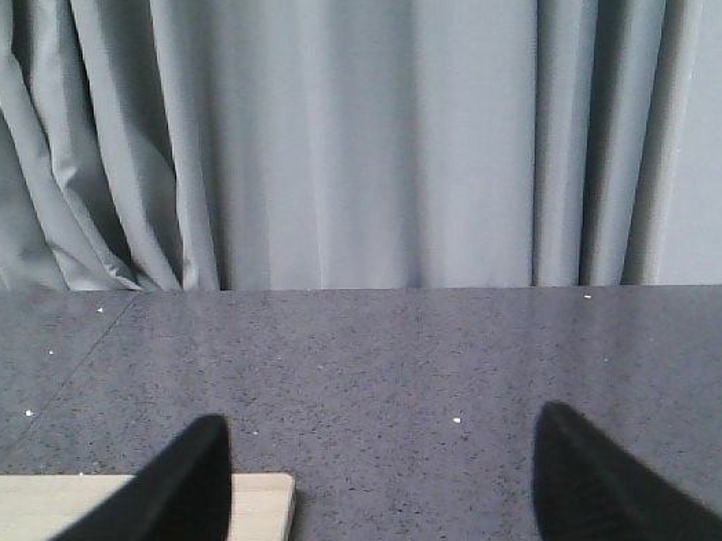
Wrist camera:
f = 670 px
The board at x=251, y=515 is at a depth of 40.6 centimeters.
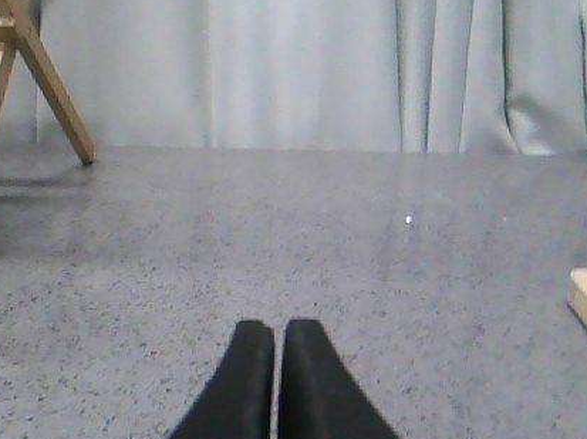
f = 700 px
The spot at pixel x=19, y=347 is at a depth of 34.6 centimeters.
